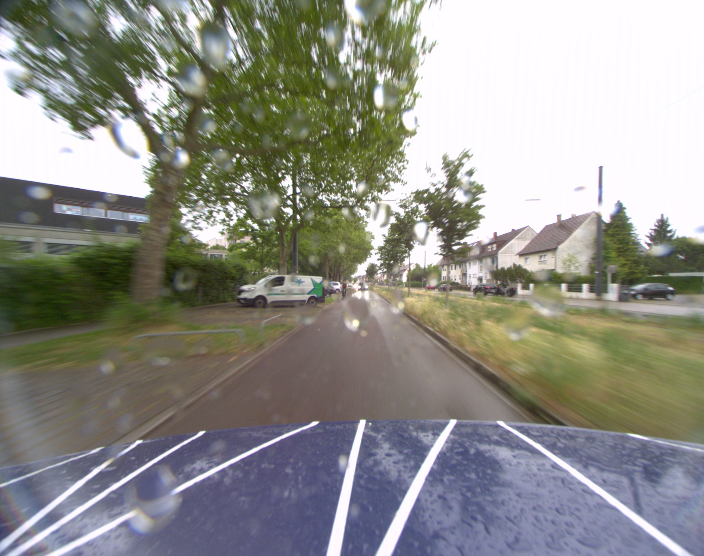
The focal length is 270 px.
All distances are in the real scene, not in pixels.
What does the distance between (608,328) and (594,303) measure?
51.6ft

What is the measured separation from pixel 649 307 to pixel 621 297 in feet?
18.1

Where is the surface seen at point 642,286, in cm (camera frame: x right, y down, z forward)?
(3676, 103, 3225)

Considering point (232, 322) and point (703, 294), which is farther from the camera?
point (703, 294)

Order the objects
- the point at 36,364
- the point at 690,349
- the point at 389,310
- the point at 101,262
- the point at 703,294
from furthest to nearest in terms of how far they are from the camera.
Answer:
the point at 703,294, the point at 389,310, the point at 101,262, the point at 690,349, the point at 36,364

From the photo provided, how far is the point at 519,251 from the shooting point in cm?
4777

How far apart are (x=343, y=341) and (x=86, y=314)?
8.75 m

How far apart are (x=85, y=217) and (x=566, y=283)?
55.1 meters

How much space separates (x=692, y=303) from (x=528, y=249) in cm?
2067

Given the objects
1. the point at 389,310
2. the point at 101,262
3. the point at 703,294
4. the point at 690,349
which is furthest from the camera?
the point at 703,294

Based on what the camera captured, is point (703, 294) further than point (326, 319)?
Yes

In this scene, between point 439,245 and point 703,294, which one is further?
point 703,294

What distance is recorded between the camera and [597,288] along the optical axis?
21.5m

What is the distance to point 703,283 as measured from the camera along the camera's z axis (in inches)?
1322

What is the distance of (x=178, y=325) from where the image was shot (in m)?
7.35

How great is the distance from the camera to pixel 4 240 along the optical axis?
15399mm

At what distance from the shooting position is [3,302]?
7096 millimetres

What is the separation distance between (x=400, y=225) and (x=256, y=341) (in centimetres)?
1113

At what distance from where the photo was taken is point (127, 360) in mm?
5167

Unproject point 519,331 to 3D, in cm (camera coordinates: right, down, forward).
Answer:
(422, 136, 652)

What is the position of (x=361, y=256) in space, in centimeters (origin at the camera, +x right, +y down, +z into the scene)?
(173, -368, 4750)

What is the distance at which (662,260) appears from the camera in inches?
1784

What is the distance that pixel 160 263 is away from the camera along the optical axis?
23.1 feet
